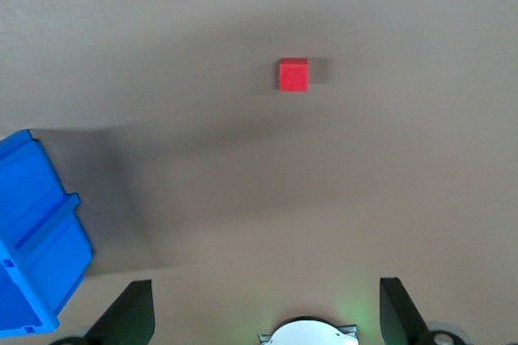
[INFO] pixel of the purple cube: No purple cube in view
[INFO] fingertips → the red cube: 35 centimeters
